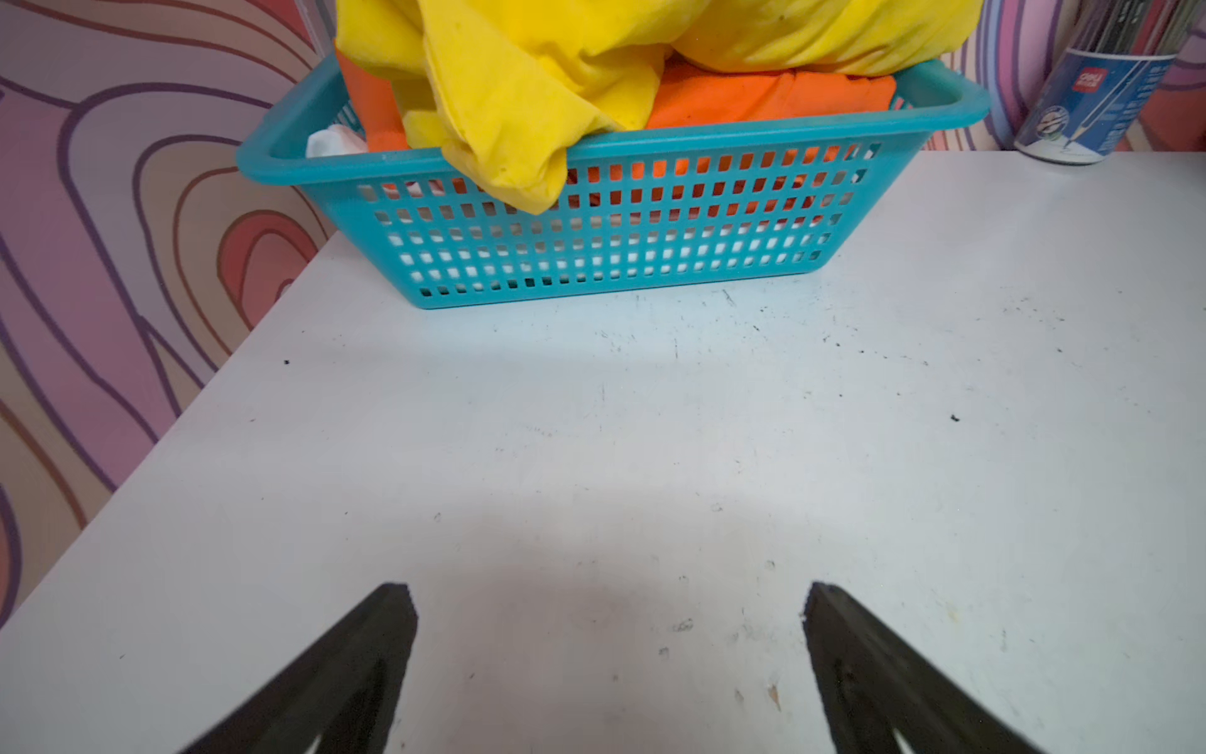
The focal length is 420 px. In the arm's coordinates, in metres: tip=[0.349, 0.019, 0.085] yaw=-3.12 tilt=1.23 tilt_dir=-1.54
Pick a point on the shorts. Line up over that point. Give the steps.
Shorts: pixel (522, 80)
Spot straight below the gripper: (610, 680)
Error right in the image ≈ -0.026 m
Error up in the image ≈ 0.135 m
Image right, in the arm's axes = (cos(yaw), sin(yaw)) = (cos(-3.12), sin(-3.12)) = (-1.000, -0.022)
Image up, in the arm's axes = (-sin(yaw), cos(yaw)) = (0.022, -1.000)
Move = error right × image right + error up × image up = -0.026 × (-1.000, -0.022) + 0.135 × (0.022, -1.000) = (0.029, -0.134) m
Goal = tip + move = (0.349, 0.019) + (0.029, -0.134) = (0.378, -0.115) m
Distance to move = √(0.029² + (-0.134)²) = 0.137 m
Already lined up (within 0.02 m)? 0.137 ≥ 0.02, so no
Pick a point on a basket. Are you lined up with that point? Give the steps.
Basket: pixel (588, 240)
Spot straight below the gripper: (610, 680)
Error right in the image ≈ -0.009 m
Error up in the image ≈ 0.183 m
Image right, in the arm's axes = (cos(yaw), sin(yaw)) = (cos(-3.12), sin(-3.12)) = (-1.000, -0.022)
Image up, in the arm's axes = (-sin(yaw), cos(yaw)) = (0.022, -1.000)
Move = error right × image right + error up × image up = -0.009 × (-1.000, -0.022) + 0.183 × (0.022, -1.000) = (0.013, -0.183) m
Goal = tip + move = (0.349, 0.019) + (0.013, -0.183) = (0.362, -0.164) m
Distance to move = √(0.013² + (-0.183)²) = 0.183 m
Lined up (within 0.02 m)? 0.183 ≥ 0.02, so no
